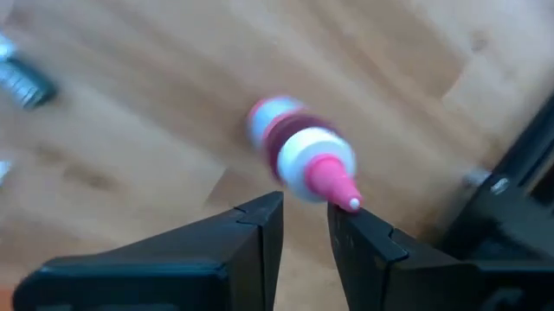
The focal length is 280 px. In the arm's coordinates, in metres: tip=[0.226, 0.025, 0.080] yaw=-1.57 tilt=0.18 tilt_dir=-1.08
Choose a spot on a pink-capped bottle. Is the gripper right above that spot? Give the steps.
Pink-capped bottle: pixel (299, 155)
Going straight down, the gripper lands at: (309, 202)
Gap right in the image ≈ -0.005 m
Gap up in the image ≈ 0.018 m
Image right, in the arm's axes = (cos(yaw), sin(yaw)) = (cos(-1.57), sin(-1.57)) = (0.001, -1.000)
Image up, in the arm's axes = (-sin(yaw), cos(yaw)) = (1.000, 0.001)
Move = gap right × image right + gap up × image up = -0.005 × (0.001, -1.000) + 0.018 × (1.000, 0.001) = (0.018, 0.005) m
Goal = tip + move = (0.226, 0.025) + (0.018, 0.005) = (0.244, 0.030) m
Distance to move = √(0.018² + 0.005²) = 0.019 m
Lined up (within 0.02 m)? 0.019 < 0.02, so yes
